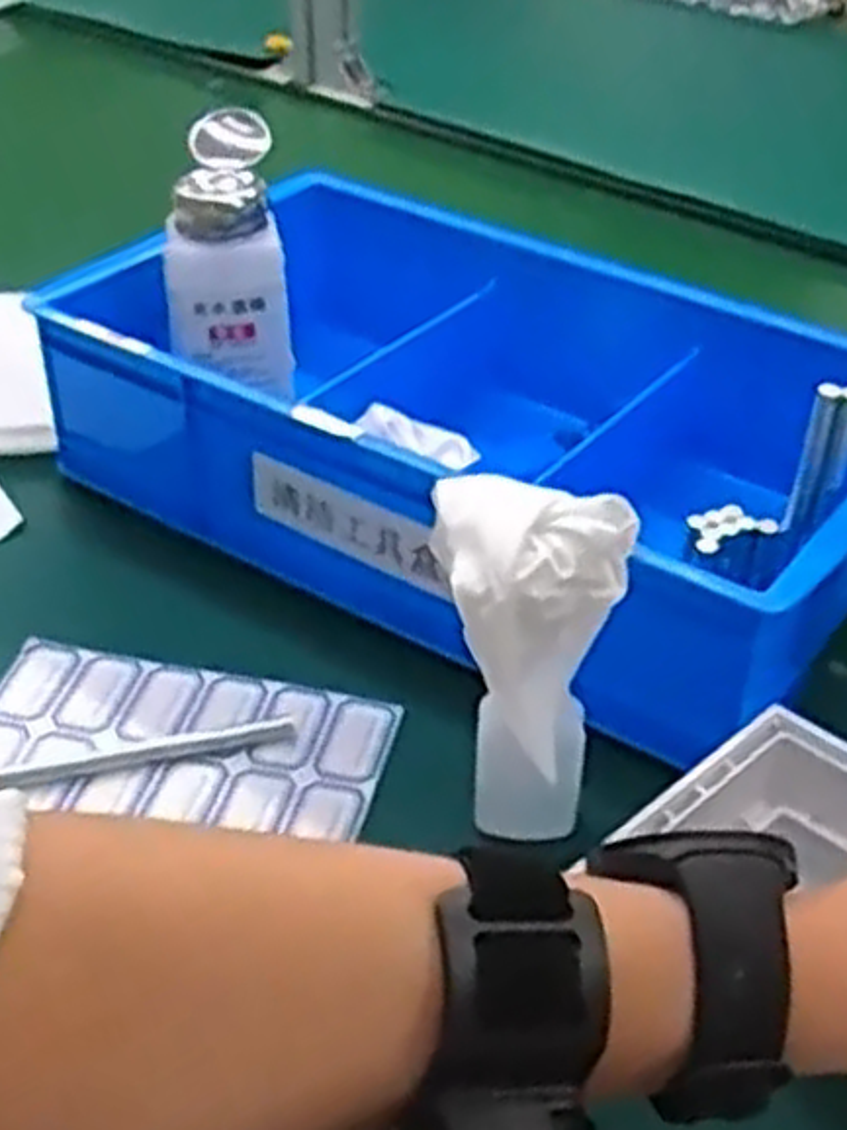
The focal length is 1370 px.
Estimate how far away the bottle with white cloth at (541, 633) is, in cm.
39.6
